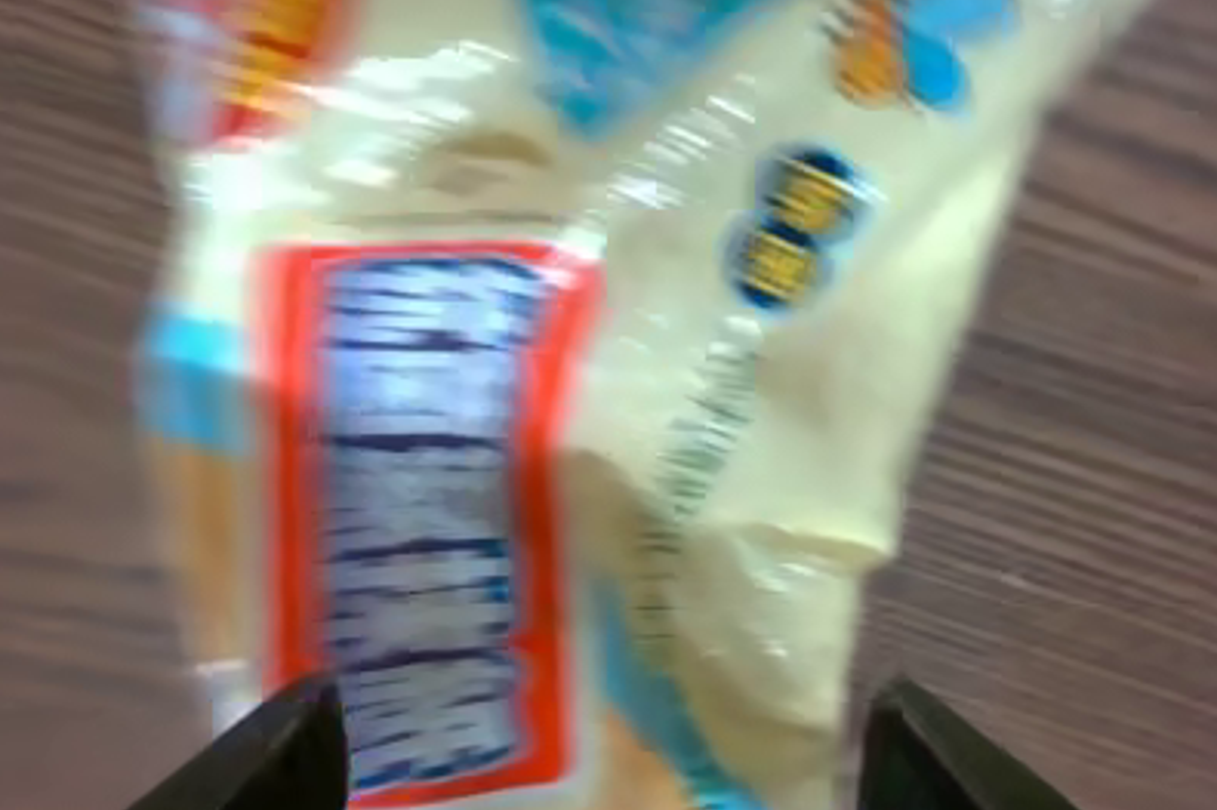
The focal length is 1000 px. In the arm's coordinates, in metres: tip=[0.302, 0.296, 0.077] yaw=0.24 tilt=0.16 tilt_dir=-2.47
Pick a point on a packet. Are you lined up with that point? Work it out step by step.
Packet: at (543, 343)
Spot straight below the gripper: (651, 451)
Error right in the picture ≈ -0.015 m
Error up in the picture ≈ 0.016 m
Picture right, in the arm's axes = (cos(yaw), sin(yaw)) = (cos(0.24), sin(0.24)) = (0.971, 0.238)
Picture up, in the arm's axes = (-sin(yaw), cos(yaw)) = (-0.238, 0.971)
Move = error right * picture right + error up * picture up = -0.015 * (0.971, 0.238) + 0.016 * (-0.238, 0.971) = (-0.018, 0.012) m
Goal = tip + move = (0.302, 0.296) + (-0.018, 0.012) = (0.284, 0.308) m
Distance to move = sqrt((-0.018)^2 + 0.012^2) = 0.022 m
Lined up (within 0.02 m)? 0.022 >= 0.02, so no
